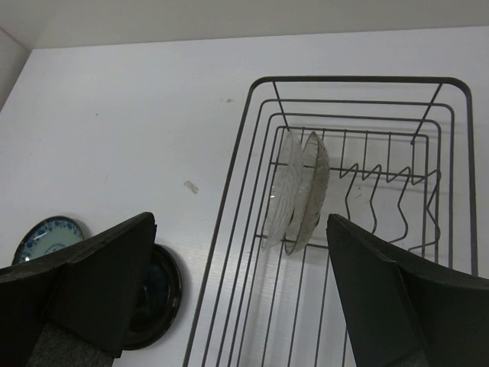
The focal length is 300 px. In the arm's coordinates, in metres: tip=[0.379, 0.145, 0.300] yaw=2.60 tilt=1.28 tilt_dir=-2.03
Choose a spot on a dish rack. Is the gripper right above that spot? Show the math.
Dish rack: pixel (396, 134)
Where the gripper would land: (306, 275)
Error right in the image ≈ 0.140 m
Error up in the image ≈ 0.188 m
Image right, in the arm's axes = (cos(yaw), sin(yaw)) = (cos(2.60), sin(2.60)) = (-0.857, 0.516)
Image up, in the arm's axes = (-sin(yaw), cos(yaw)) = (-0.516, -0.857)
Move = error right * image right + error up * image up = 0.140 * (-0.857, 0.516) + 0.188 * (-0.516, -0.857) = (-0.217, -0.089) m
Target = tip + move = (0.379, 0.145) + (-0.217, -0.089) = (0.162, 0.056) m
Distance to move = sqrt((-0.217)^2 + (-0.089)^2) = 0.235 m
Lined up (within 0.02 m)? 0.235 >= 0.02, so no
